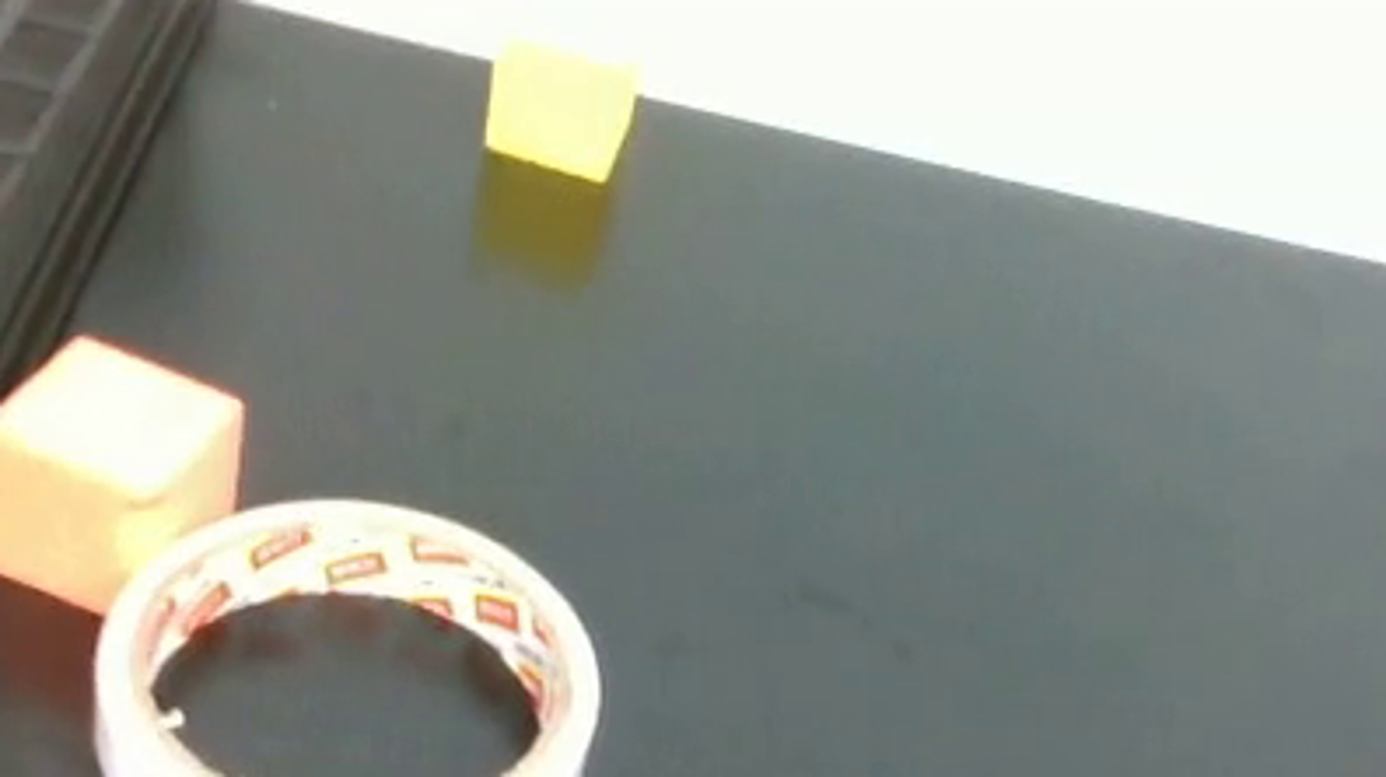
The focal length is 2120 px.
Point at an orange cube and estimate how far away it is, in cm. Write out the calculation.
Location: (110, 453)
Edges: (54, 597), (149, 363)
Span in pixels = sqrt((149 - 54)^2 + (597 - 363)^2) = 253 px
True span ≈ 5.0 cm
Distance from the camera = focal length * true span / span in pixels = 2120 * 5.0 / 253 = 41.9 cm
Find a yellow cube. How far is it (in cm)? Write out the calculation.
Location: (561, 110)
Edges: (490, 95), (626, 128)
Span in pixels = sqrt((626 - 490)^2 + (128 - 95)^2) = 140 px
True span ≈ 3.8 cm
Distance from the camera = focal length * true span / span in pixels = 2120 * 3.8 / 140 = 57.5 cm
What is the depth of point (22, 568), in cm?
42.7
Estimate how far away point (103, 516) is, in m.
0.414
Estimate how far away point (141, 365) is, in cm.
43.3
